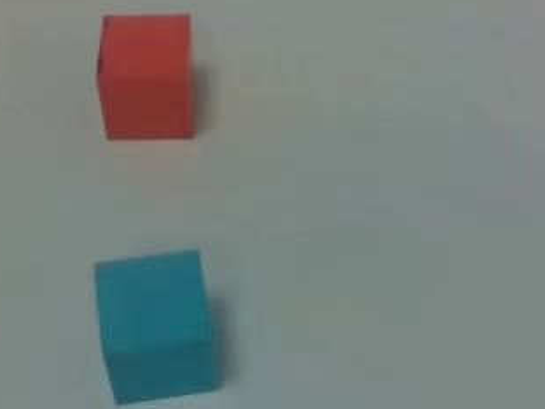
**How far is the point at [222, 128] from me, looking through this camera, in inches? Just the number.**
19.4

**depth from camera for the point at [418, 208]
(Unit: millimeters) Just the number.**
459

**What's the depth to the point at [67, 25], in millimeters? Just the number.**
541

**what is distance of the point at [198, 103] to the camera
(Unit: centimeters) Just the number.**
50.3

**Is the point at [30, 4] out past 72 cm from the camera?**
no

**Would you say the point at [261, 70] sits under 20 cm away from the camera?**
no

